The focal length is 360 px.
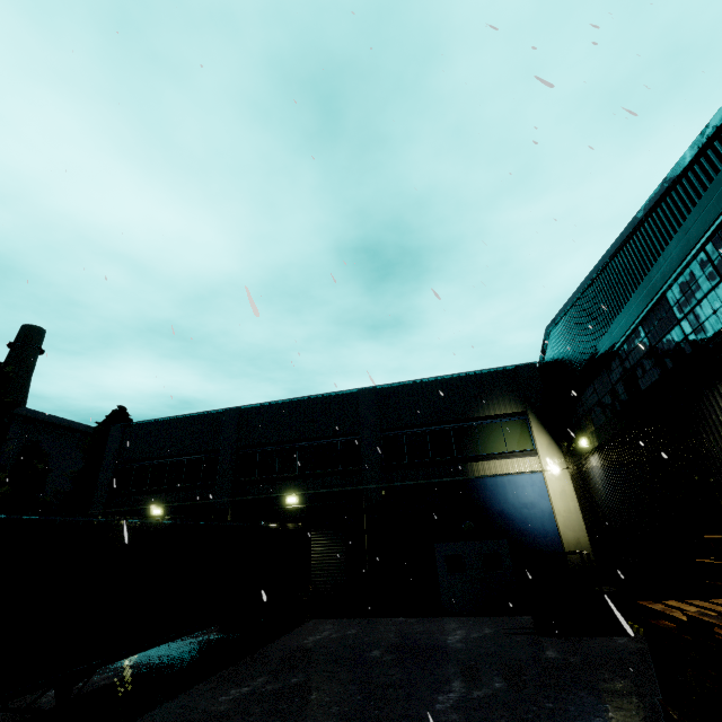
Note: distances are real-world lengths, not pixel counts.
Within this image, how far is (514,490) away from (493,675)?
27.5 feet

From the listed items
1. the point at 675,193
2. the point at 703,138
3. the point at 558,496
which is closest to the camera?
the point at 703,138

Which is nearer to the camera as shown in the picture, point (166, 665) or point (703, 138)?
point (703, 138)

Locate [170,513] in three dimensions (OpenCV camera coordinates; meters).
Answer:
(-10.18, 8.18, 19.33)

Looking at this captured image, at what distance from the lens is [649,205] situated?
738 centimetres

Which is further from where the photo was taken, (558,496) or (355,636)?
(558,496)

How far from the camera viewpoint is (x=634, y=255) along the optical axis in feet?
27.6

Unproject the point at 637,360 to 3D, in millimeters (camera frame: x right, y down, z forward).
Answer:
(7114, -14, 9273)

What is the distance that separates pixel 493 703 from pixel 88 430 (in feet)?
153

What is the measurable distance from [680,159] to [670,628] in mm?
7301

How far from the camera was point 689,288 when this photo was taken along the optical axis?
703cm

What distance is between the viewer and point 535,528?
48.8ft

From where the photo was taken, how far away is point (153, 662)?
10711 millimetres

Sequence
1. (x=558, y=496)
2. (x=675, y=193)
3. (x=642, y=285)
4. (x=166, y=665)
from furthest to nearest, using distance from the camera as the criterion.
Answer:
1. (x=558, y=496)
2. (x=166, y=665)
3. (x=642, y=285)
4. (x=675, y=193)

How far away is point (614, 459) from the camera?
11.3m

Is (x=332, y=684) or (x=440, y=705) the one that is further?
(x=332, y=684)

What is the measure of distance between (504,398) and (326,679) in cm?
1302

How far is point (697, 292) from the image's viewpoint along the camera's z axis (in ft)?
22.5

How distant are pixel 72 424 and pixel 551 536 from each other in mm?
45253

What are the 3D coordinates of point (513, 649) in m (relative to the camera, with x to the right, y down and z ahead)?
(4.21, 7.94, 9.95)

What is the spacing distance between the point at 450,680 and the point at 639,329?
9.38 m

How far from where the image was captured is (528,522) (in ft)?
49.3

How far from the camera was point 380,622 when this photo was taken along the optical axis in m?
14.1
